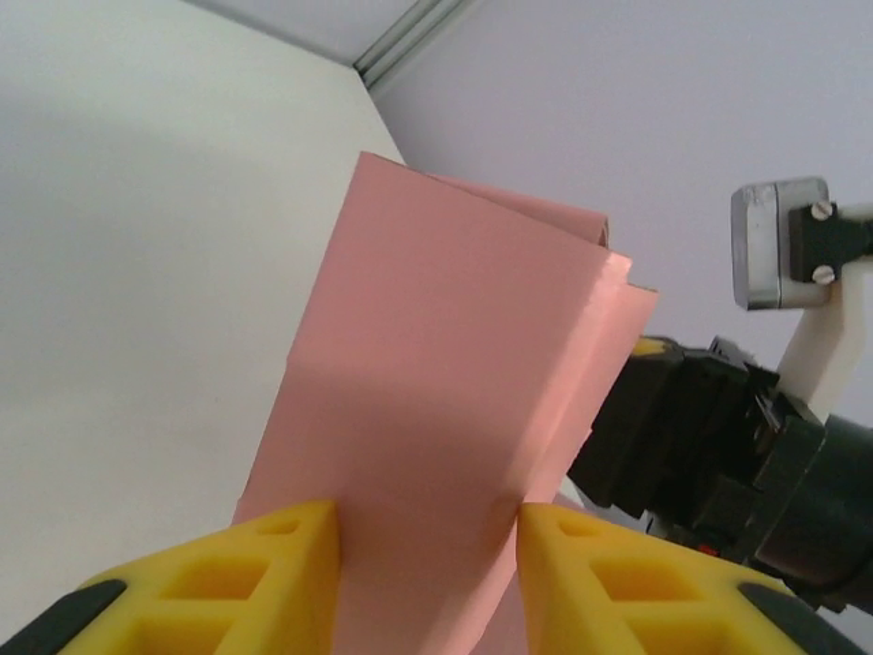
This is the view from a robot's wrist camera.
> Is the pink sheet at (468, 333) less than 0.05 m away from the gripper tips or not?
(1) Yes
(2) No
1
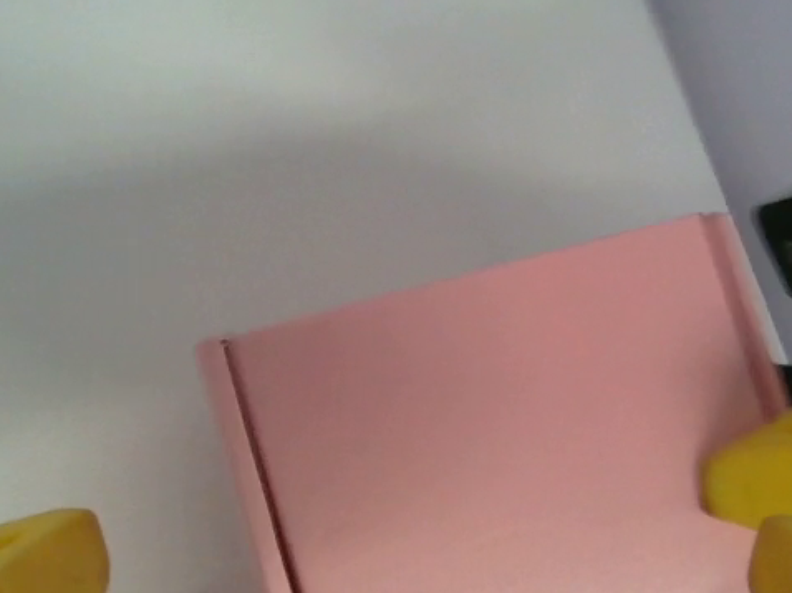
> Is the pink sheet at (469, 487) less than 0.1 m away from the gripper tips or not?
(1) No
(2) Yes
2
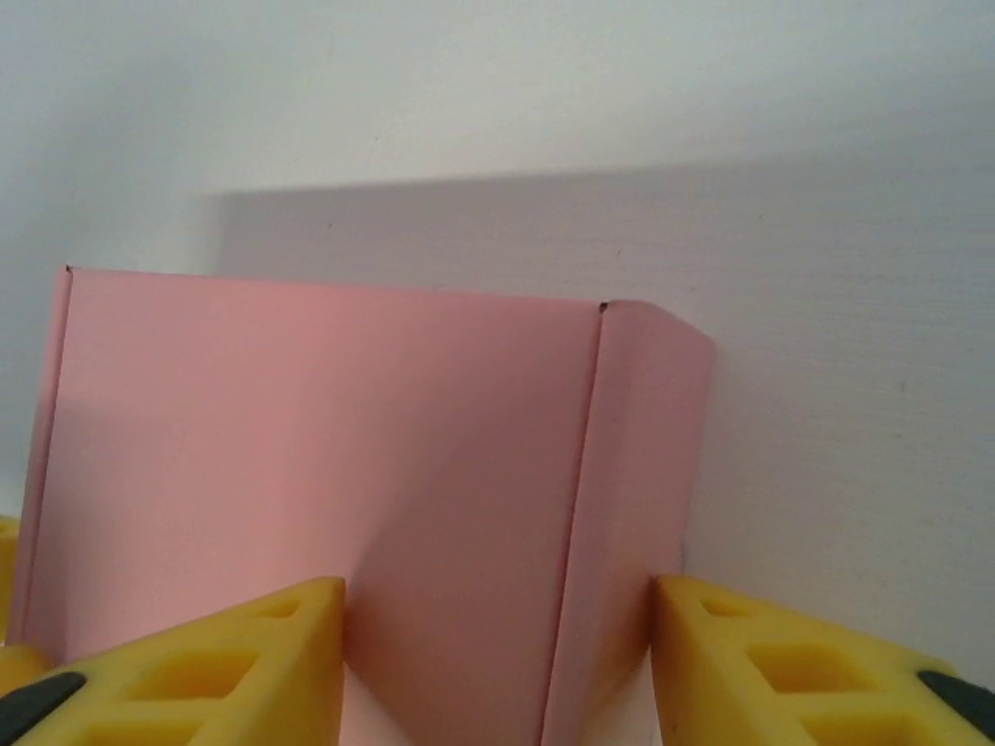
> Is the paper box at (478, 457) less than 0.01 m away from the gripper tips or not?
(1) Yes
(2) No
2
